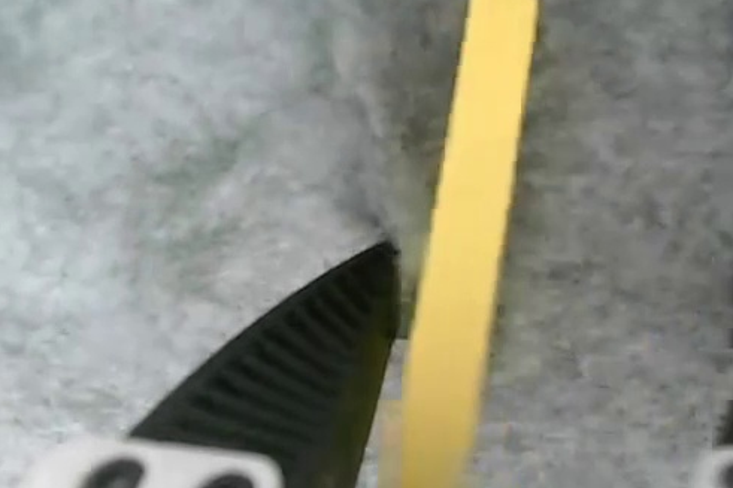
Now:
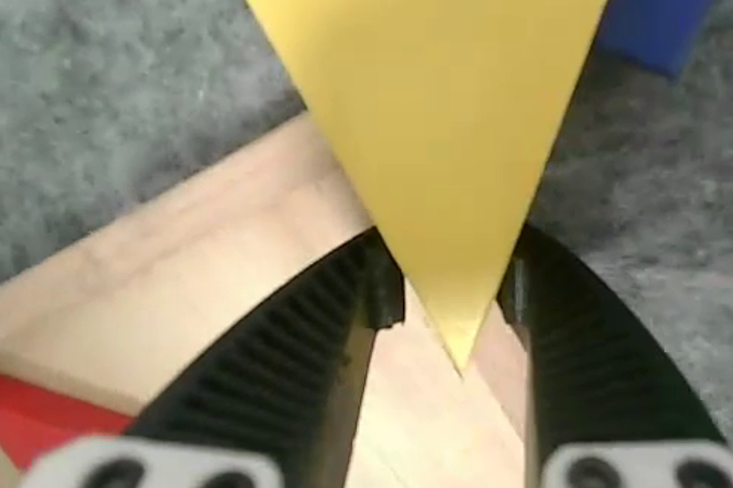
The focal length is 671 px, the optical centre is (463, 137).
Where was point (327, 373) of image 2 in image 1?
on the gripper
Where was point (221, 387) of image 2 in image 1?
on the gripper
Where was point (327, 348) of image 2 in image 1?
on the gripper
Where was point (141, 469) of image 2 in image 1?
on the gripper
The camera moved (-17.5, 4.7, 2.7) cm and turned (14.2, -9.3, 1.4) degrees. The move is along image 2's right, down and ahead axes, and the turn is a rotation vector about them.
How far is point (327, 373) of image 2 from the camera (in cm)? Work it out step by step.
In image 1: it moves with the camera, so can't triangulate
Estimated depth ~ 8.9 cm
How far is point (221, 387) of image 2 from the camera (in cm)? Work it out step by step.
In image 1: it moves with the camera, so can't triangulate
Estimated depth ~ 8.5 cm
